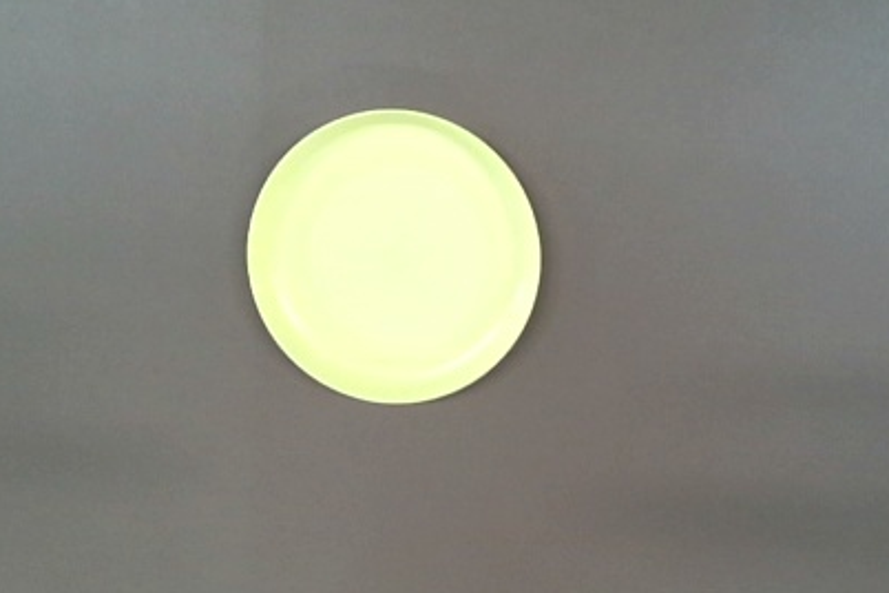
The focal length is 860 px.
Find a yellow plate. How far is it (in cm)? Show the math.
Pixel: (392, 235)
Edge pixels: (248, 256), (540, 256)
Span in the image = 540 - 248 = 292 px
Real span ≈ 18.7 cm
Depth = focal length · real span / span in the image = 860 · 18.7 / 292 = 55.1 cm
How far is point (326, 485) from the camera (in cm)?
60.0
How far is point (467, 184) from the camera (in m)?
0.540
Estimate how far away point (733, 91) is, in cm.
52.2
